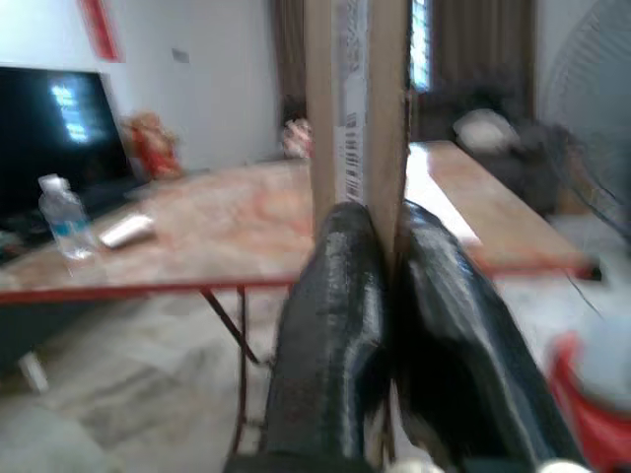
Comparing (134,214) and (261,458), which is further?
(134,214)

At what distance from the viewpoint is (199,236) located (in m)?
0.715

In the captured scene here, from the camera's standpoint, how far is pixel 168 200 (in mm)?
895

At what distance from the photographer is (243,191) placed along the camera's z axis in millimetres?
869

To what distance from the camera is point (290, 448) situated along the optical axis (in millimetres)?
57

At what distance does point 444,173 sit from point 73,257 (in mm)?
741

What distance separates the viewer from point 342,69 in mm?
115

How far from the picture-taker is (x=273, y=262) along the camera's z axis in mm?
588

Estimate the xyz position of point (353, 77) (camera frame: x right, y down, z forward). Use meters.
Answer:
(0.010, -0.041, 0.105)

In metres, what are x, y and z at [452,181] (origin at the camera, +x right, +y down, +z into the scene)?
(0.290, -0.112, 0.847)

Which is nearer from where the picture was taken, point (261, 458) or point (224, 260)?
point (261, 458)

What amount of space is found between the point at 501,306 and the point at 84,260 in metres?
0.648

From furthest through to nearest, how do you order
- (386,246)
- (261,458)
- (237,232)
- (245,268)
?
(237,232)
(245,268)
(386,246)
(261,458)

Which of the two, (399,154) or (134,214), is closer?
(399,154)

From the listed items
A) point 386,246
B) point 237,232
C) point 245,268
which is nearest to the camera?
point 386,246

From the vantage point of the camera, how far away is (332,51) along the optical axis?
0.122 metres

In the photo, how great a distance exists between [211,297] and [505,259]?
2.028 ft

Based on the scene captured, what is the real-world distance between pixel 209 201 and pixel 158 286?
0.991 ft

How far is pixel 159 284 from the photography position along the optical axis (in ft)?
1.934

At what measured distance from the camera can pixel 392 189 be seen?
0.072m

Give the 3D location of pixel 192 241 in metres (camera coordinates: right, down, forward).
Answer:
(-0.213, 0.013, 0.698)

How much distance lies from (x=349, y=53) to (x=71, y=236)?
2.390ft
